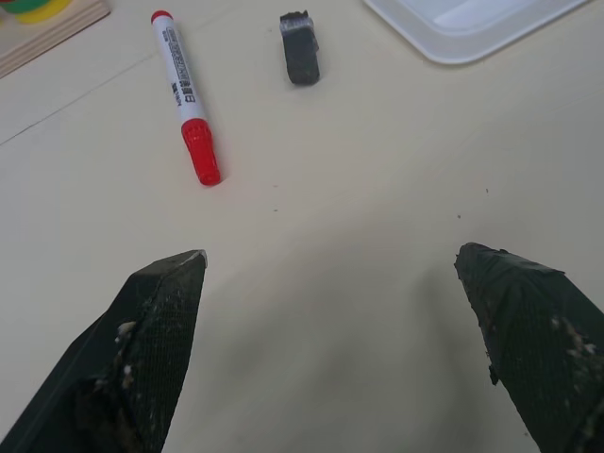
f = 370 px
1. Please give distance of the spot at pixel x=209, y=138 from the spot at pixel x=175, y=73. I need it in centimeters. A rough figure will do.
5
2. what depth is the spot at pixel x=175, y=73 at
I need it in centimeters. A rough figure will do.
20
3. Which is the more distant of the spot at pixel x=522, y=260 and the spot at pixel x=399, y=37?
spot at pixel x=399, y=37
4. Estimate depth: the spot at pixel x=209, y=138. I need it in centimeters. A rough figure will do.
18
